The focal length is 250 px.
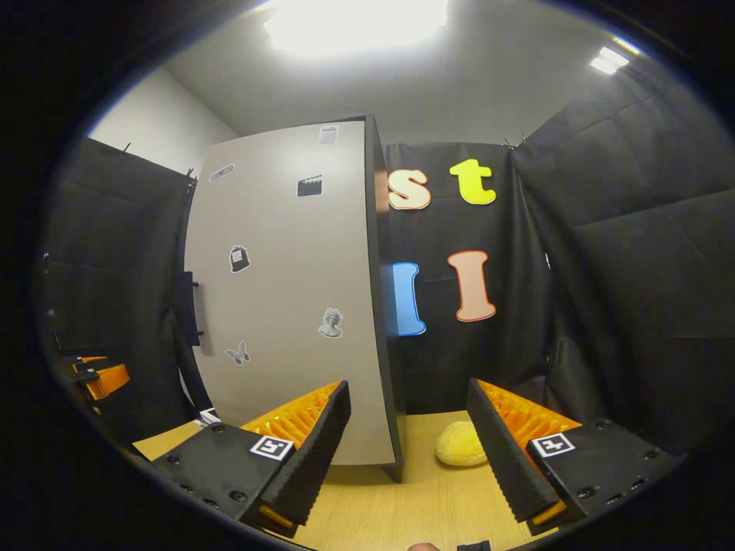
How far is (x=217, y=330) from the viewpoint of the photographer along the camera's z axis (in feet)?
1.18

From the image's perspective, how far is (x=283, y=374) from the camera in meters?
0.34

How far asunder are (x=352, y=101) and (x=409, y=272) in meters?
1.80

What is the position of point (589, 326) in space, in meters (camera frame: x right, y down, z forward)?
(0.577, 0.154, 0.442)

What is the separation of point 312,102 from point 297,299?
7.201 feet

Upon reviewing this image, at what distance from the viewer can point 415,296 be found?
30.08 inches

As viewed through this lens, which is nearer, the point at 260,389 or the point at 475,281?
the point at 260,389

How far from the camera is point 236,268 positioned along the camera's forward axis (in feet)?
1.18

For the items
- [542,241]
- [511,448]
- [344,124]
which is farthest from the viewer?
[542,241]

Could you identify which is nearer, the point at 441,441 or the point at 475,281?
the point at 441,441

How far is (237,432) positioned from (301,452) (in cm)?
2.7

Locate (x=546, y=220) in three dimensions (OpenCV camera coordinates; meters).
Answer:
(0.553, -0.207, 0.609)

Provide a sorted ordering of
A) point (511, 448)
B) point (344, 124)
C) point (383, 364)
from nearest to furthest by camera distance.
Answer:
point (511, 448) → point (383, 364) → point (344, 124)

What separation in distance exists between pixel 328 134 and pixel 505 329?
0.78 metres

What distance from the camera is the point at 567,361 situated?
19.87 inches

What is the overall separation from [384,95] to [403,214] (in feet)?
4.54

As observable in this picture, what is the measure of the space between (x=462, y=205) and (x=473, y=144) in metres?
0.36

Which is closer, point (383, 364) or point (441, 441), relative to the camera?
point (383, 364)

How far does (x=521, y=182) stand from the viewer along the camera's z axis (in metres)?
0.72

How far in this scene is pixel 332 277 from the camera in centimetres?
33.4

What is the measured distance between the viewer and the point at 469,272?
745mm

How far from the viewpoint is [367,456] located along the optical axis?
312mm

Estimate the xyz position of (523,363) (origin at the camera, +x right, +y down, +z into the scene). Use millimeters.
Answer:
(492, 329, 632)
